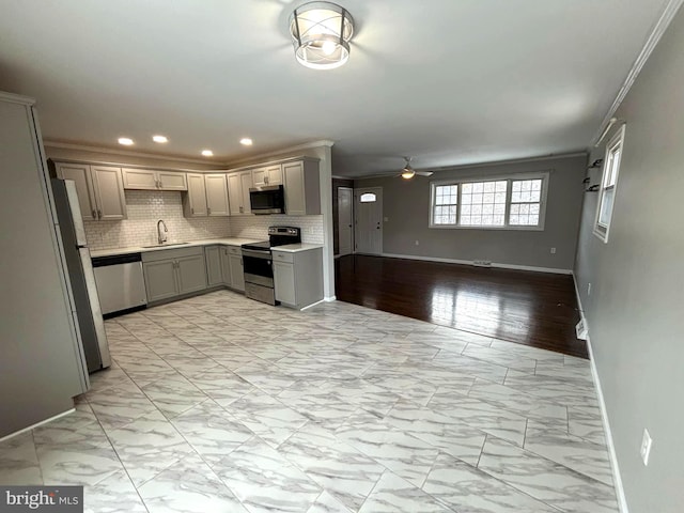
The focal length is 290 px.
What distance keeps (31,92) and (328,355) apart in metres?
3.39

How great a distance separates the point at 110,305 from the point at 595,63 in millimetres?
5771

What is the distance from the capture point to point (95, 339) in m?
2.67

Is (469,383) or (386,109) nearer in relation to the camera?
(469,383)

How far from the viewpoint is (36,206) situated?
6.44 feet

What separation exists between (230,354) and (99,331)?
120 cm

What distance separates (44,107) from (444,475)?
4.28 metres

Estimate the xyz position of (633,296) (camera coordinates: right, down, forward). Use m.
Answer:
(1.69, 0.23, 1.66)

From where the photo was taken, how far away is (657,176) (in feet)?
4.88

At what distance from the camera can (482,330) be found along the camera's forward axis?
11.3ft

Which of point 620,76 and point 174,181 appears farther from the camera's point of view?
point 174,181

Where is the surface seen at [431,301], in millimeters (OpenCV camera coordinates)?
(1417, 721, 4543)

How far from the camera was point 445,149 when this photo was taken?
4.92 m

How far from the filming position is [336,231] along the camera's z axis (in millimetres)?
8562

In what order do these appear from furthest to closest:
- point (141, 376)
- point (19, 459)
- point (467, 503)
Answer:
point (141, 376) > point (19, 459) > point (467, 503)

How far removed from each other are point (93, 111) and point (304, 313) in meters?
3.19

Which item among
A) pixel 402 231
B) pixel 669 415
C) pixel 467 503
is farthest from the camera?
pixel 402 231

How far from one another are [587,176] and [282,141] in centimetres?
531

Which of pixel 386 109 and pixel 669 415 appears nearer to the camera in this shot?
pixel 669 415

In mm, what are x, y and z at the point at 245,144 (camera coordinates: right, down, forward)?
(-1459, -1685, 4316)

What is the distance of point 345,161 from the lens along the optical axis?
19.8ft

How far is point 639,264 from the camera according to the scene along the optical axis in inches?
63.1

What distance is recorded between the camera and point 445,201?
749 centimetres
